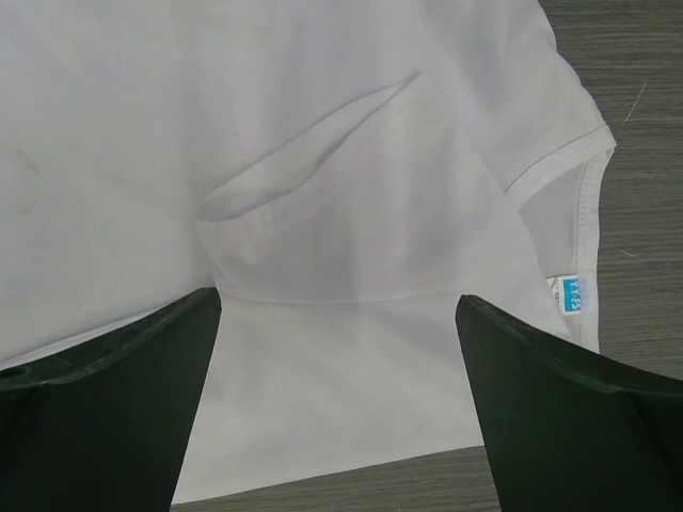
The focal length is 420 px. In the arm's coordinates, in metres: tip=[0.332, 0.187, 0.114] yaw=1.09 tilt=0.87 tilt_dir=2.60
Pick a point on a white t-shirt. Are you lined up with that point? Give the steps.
White t-shirt: pixel (376, 160)
Where the gripper would land if lowered straight down: (327, 284)
Error right in the image ≈ 0.028 m
Error up in the image ≈ 0.072 m
Image right, in the arm's axes = (cos(yaw), sin(yaw)) = (cos(1.09), sin(1.09)) = (0.462, 0.887)
Image up, in the arm's axes = (-sin(yaw), cos(yaw)) = (-0.887, 0.462)
Move = error right · image right + error up · image up = 0.028 · (0.462, 0.887) + 0.072 · (-0.887, 0.462) = (-0.051, 0.058) m
Goal = tip + move = (0.332, 0.187) + (-0.051, 0.058) = (0.281, 0.245) m
Length of the move = √((-0.051)² + 0.058²) = 0.077 m
Lined up (within 0.02 m)? 0.077 ≥ 0.02, so no
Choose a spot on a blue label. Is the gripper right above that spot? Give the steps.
Blue label: pixel (570, 285)
Where the gripper would land if lowered straight down: (327, 284)
Error right in the image ≈ 0.154 m
Error up in the image ≈ -0.002 m
Image right, in the arm's axes = (cos(yaw), sin(yaw)) = (cos(1.09), sin(1.09)) = (0.462, 0.887)
Image up, in the arm's axes = (-sin(yaw), cos(yaw)) = (-0.887, 0.462)
Move = error right · image right + error up · image up = 0.154 · (0.462, 0.887) + (-0.002) · (-0.887, 0.462) = (0.073, 0.136) m
Goal = tip + move = (0.332, 0.187) + (0.073, 0.136) = (0.405, 0.323) m
Length of the move = √(0.073² + 0.136²) = 0.154 m
Lined up (within 0.02 m)? 0.154 ≥ 0.02, so no
